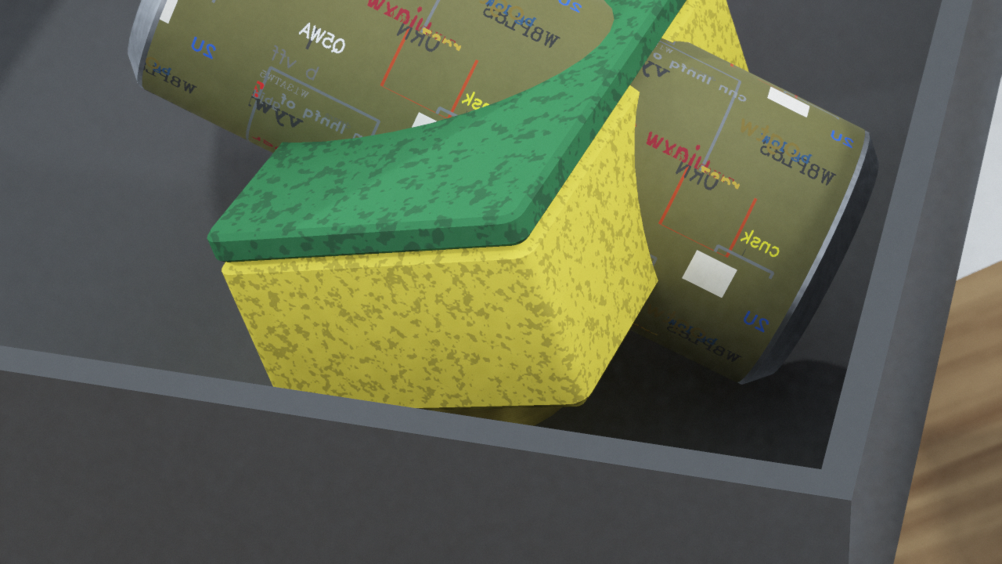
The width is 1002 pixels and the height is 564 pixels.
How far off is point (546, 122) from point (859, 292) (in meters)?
0.105

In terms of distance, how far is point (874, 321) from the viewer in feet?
1.413

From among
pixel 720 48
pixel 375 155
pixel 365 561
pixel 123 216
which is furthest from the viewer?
pixel 123 216

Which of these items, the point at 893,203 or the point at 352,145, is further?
the point at 352,145

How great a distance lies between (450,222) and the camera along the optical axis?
44.9 centimetres

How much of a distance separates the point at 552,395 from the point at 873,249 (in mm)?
117

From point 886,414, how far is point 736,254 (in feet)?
0.180

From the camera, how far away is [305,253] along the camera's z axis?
18.32 inches

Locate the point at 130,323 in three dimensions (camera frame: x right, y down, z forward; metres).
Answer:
(-0.075, 0.008, 0.550)

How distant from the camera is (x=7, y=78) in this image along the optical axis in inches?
24.25

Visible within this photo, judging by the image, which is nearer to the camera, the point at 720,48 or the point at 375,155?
the point at 375,155

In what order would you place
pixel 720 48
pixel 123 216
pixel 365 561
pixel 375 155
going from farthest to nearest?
pixel 123 216 → pixel 720 48 → pixel 375 155 → pixel 365 561

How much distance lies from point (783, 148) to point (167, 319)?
139 millimetres

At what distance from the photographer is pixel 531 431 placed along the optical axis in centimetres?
41.6

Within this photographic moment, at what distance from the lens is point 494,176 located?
0.457 m

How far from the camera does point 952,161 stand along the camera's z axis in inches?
19.67

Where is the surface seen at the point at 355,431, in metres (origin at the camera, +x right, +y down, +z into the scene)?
(-0.023, 0.023, 0.420)

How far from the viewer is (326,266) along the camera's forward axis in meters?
0.466

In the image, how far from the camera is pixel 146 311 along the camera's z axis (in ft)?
1.812

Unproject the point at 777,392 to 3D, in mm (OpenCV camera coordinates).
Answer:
(54, 21, 524)

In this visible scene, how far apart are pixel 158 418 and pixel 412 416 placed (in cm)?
4.2

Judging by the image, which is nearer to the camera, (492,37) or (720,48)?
(492,37)

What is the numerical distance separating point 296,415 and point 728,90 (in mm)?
115
